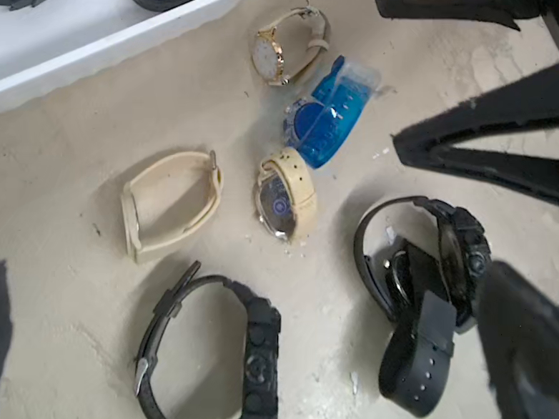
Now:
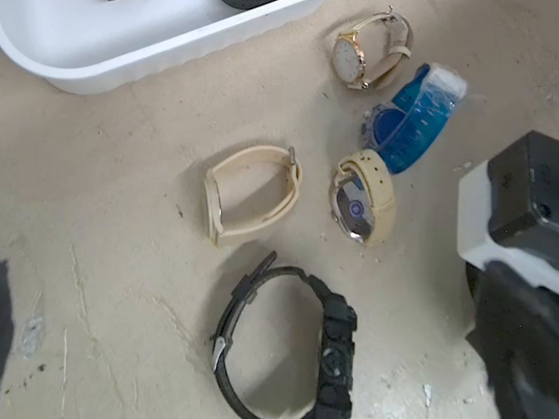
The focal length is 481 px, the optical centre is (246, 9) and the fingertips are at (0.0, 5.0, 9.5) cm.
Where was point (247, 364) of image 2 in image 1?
[174, 380]
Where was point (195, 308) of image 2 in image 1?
[116, 330]
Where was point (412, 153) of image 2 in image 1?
[330, 146]
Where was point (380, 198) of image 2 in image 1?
[301, 195]
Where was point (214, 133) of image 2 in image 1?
[131, 143]
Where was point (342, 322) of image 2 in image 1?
[266, 325]
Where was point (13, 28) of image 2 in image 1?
out of view
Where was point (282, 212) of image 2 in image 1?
[205, 219]
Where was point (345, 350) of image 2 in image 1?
[269, 355]
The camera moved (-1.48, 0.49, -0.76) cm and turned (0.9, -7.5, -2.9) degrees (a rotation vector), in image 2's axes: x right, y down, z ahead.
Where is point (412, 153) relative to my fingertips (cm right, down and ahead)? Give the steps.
In image 1: (330, 146)
Lens distortion: small
With the camera's turn undone = (330, 146) rotated by (-0.9, 7.5, 2.9) degrees = (390, 165)
Shift in x = 390 − 412 = -22 px
Pixels from centre = 390 − 246 = 144 px
Depth = (focal length × move right − pixels from centre × move ahead) / shift = (481 × (-1.48) − 144 × (-0.76)) / (-22) = (-711.88 − (-109.44)) / (-22) = -602.44 / (-22) = 27.4 cm
Right of the camera ≈ 9.5 cm
Down from the camera ≈ 7.7 cm
Offset = (right, down, depth) − fingertips = (9.5, 7.7, 27.4) − (0.0, 5.0, 9.5) = (9.5, 2.7, 17.9) cm
Between the fingers? no
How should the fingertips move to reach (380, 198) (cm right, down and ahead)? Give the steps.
In image 1: (301, 195)
Lens distortion: small
With the camera's turn undone = (301, 195) rotated by (-0.9, 7.5, 2.9) degrees = (357, 212)
Shift in x = 357 − 380 = -23 px
Pixels from centre = 357 − 246 = 111 px
Depth = (focal length × move right − pixels from centre × move ahead) / shift = (481 × (-1.48) − 111 × (-0.76)) / (-23) = (-711.88 − (-84.36)) / (-23) = -627.52 / (-23) = 27.3 cm
Right of the camera ≈ 7.6 cm
Down from the camera ≈ 10.1 cm
Offset = (right, down, depth) − fingertips = (7.6, 10.1, 27.3) − (0.0, 5.0, 9.5) = (7.6, 5.1, 17.8) cm
Between the fingers? no
